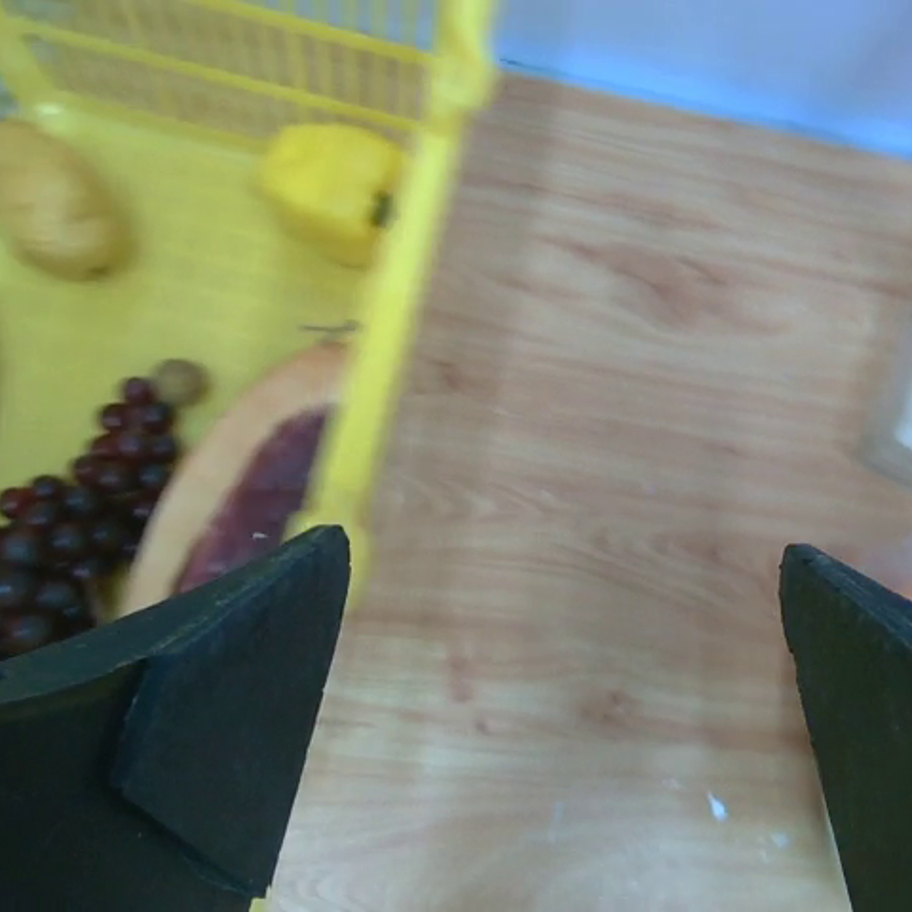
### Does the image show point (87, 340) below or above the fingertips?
Point (87, 340) appears above the fingertips in the image.

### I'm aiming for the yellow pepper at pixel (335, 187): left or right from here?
Left!

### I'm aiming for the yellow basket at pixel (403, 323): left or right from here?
Left!

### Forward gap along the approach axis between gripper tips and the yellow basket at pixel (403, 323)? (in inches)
Roughly 3.6in ahead of the tips.

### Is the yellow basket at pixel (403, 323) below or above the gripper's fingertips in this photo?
The yellow basket at pixel (403, 323) appears above the gripper's fingertips in the photo.

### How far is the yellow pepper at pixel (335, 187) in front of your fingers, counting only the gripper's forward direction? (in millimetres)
About 295mm, forward only.

